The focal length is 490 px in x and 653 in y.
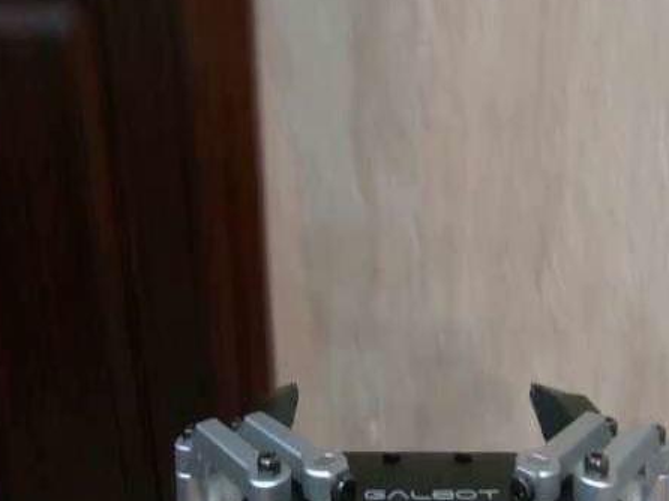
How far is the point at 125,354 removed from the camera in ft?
1.688

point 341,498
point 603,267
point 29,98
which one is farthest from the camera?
point 29,98

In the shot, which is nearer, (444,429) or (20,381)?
(444,429)

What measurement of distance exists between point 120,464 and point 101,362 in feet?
0.301

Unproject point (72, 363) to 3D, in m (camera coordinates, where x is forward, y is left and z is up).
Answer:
(0.528, 0.263, -0.086)

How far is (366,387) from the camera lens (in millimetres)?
427

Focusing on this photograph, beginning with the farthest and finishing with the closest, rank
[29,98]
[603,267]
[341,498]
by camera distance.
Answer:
[29,98]
[603,267]
[341,498]

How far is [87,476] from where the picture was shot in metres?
0.562

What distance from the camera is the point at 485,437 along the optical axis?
0.427 metres

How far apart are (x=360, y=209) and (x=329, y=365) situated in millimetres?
109

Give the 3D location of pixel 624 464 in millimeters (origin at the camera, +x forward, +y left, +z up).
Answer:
(124, -79, -44)

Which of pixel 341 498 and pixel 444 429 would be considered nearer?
pixel 341 498

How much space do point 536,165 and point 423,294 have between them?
4.66 inches

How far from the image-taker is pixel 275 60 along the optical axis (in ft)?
1.234

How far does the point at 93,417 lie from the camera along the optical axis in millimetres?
542

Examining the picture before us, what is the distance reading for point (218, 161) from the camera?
38.8 cm

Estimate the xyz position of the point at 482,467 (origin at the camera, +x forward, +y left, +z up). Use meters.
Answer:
(0.132, -0.041, -0.045)

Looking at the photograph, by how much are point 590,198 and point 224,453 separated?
32.6 cm

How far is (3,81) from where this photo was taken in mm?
463

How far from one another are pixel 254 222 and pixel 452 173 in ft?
0.525

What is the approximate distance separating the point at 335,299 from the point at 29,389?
34.9cm

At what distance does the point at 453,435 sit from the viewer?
0.428 meters

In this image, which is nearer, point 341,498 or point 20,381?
point 341,498
